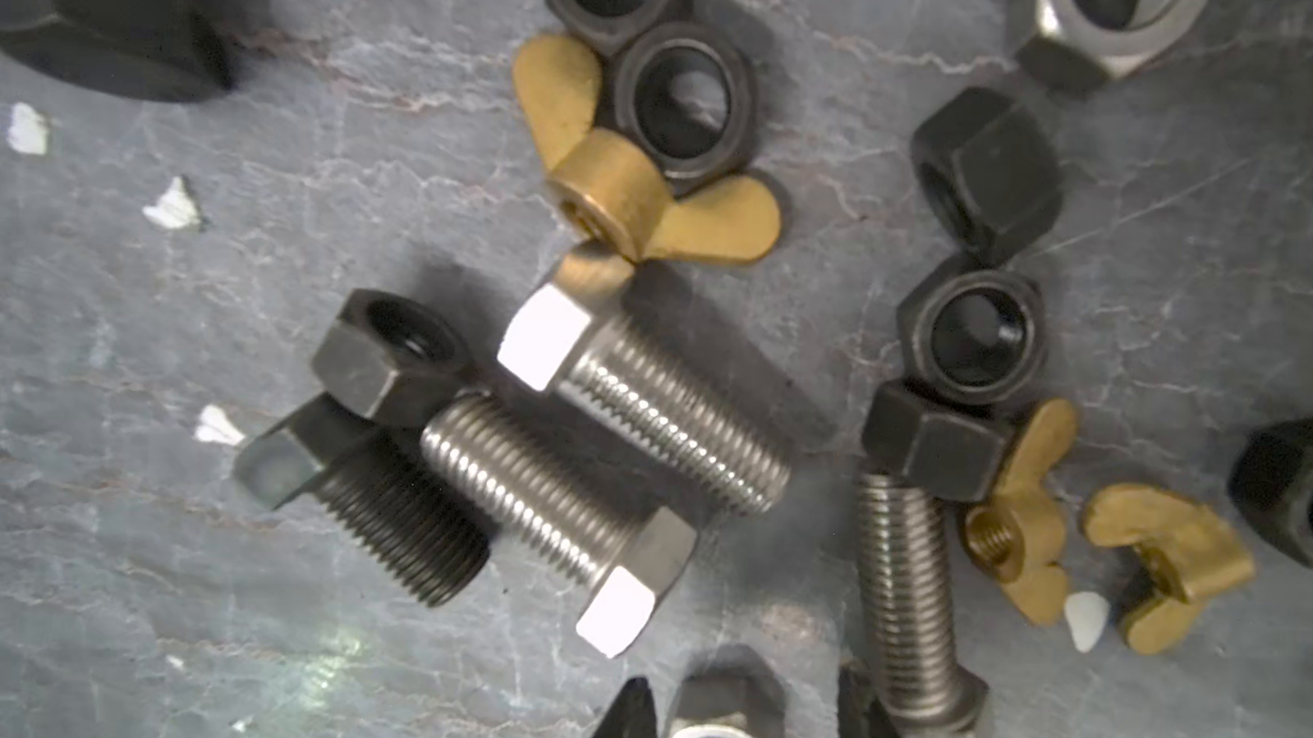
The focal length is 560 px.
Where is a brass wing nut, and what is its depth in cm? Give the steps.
Location: (608, 192)
Edges: (514, 83), (744, 263)
Size in the image = √((744 - 514)² + (263 - 83)²) = 292 px
Real size ≈ 4.5 cm
Depth = focal length · real size / size in the image = 560 · 4.5 / 292 = 8.6 cm
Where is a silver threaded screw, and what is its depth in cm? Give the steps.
Location: (904, 571)
Edges: (862, 600), (950, 588)
Size in the image = √((950 - 862)² + (600 - 588)²) = 89 px
Real size ≈ 1.6 cm
Depth = focal length · real size / size in the image = 560 · 1.6 / 89 = 10.1 cm
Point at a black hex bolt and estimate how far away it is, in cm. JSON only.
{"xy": [77, 7], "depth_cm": 7.9}
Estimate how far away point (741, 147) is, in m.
0.085
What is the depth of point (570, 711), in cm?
12.5
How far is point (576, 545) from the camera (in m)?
0.096
